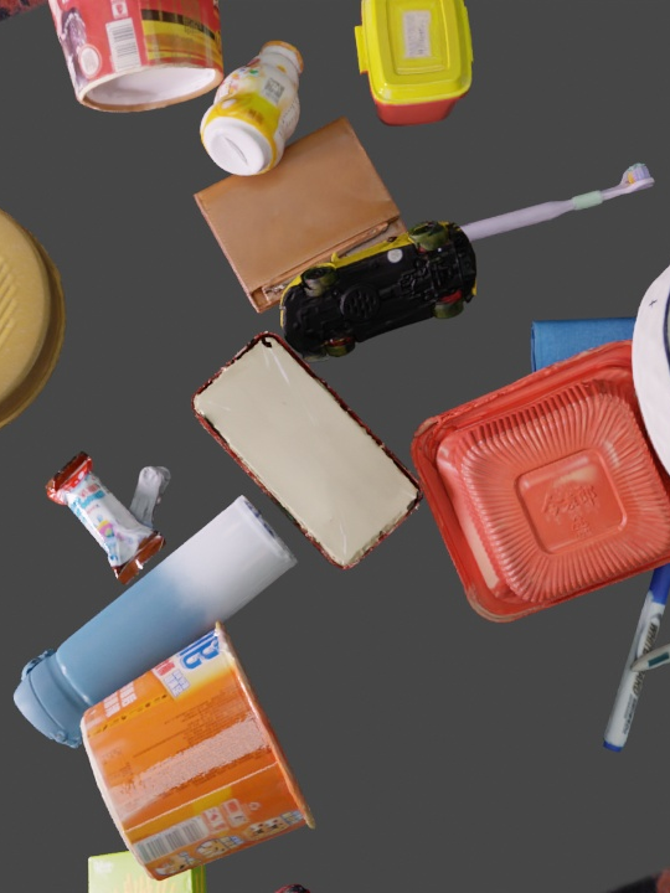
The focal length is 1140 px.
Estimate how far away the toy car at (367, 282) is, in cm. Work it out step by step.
Edge pixels: (281, 324), (476, 256)
Physical size across the line of sight: about 15.2 cm
Size in the image = sqrt((476 - 281)^2 + (324 - 256)^2) = 207 px
Depth = focal length * physical size / size in the image = 1140 * 15.2 / 207 = 83.7 cm
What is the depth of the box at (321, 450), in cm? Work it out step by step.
Edge pixels: (223, 365), (387, 537)
Physical size across the line of sight: about 17.0 cm
Size in the image = sqrt((387 - 223)^2 + (537 - 365)^2) = 238 px
Depth = focal length * physical size / size in the image = 1140 * 17.0 / 238 = 81.4 cm
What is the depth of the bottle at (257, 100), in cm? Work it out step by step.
Edge pixels: (288, 42), (223, 170)
Physical size across the line of sight: about 10.6 cm
Size in the image = sqrt((288 - 223)^2 + (170 - 42)^2) = 144 px
Depth = focal length * physical size / size in the image = 1140 * 10.6 / 144 = 83.9 cm
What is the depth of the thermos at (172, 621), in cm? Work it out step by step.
Edge pixels: (31, 724), (268, 525)
Physical size across the line of sight: about 22.3 cm
Size in the image = sqrt((268 - 31)^2 + (724 - 525)^2) = 309 px
Depth = focal length * physical size / size in the image = 1140 * 22.3 / 309 = 82.3 cm
